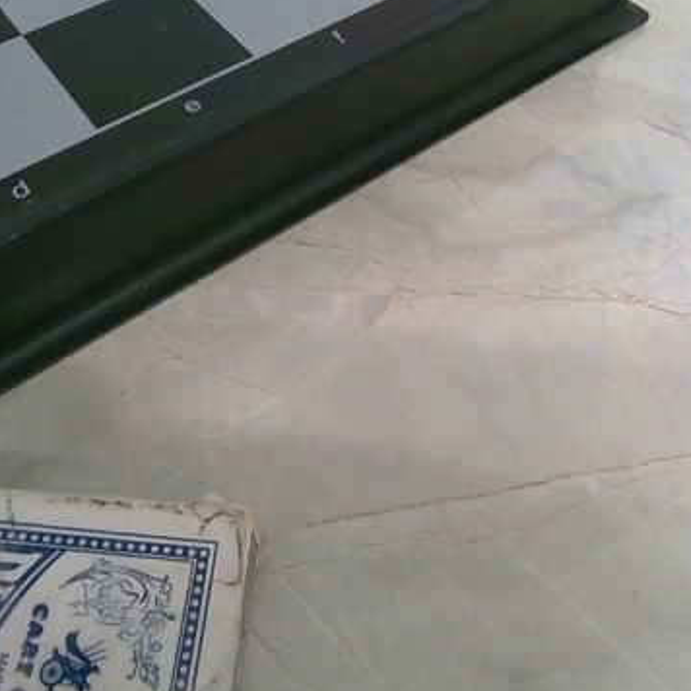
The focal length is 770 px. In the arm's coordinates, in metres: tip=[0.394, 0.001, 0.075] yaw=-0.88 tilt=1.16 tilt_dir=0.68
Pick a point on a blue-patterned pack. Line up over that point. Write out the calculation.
Blue-patterned pack: pixel (105, 602)
Going straight down, the gripper lands at: (324, 638)
Offset right in the image ≈ -0.036 m
Offset up in the image ≈ 0.002 m
Image right, in the arm's axes = (cos(yaw), sin(yaw)) = (cos(-0.88), sin(-0.88)) = (0.637, -0.771)
Image up, in the arm's axes = (-sin(yaw), cos(yaw)) = (0.771, 0.637)
Move = offset right × image right + offset up × image up = -0.036 × (0.637, -0.771) + 0.002 × (0.771, 0.637) = (-0.021, 0.029) m
New position = tip + move = (0.394, 0.001) + (-0.021, 0.029) = (0.373, 0.030) m
Length of the move = √((-0.021)² + 0.029²) = 0.036 m
Lined up before moving (within 0.02 m)? 0.036 ≥ 0.02, so no
